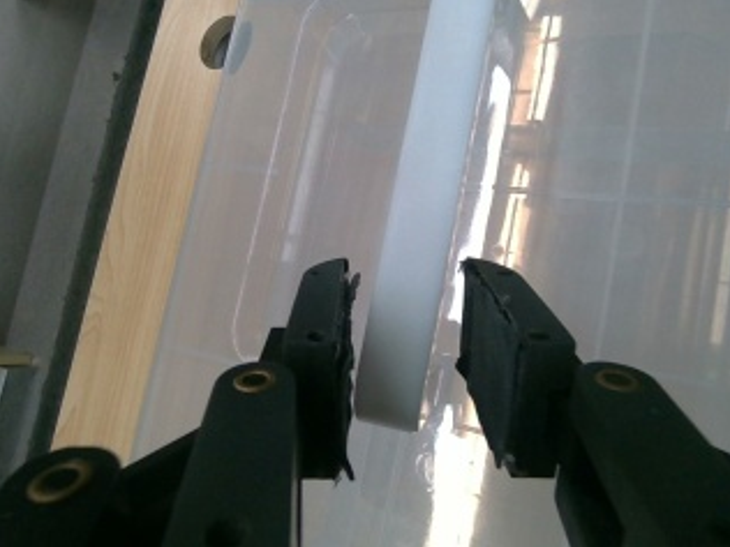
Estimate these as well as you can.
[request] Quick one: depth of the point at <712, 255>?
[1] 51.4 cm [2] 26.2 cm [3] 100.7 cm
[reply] [2] 26.2 cm
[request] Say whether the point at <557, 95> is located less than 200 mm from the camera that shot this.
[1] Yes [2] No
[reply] [2] No
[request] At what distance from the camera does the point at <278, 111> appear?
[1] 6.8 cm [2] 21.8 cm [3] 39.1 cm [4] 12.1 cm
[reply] [3] 39.1 cm
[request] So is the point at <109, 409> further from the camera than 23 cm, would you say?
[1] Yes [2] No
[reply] [1] Yes
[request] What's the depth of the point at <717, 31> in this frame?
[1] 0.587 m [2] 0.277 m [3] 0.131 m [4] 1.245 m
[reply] [2] 0.277 m
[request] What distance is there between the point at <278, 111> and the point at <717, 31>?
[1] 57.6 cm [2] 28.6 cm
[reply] [2] 28.6 cm
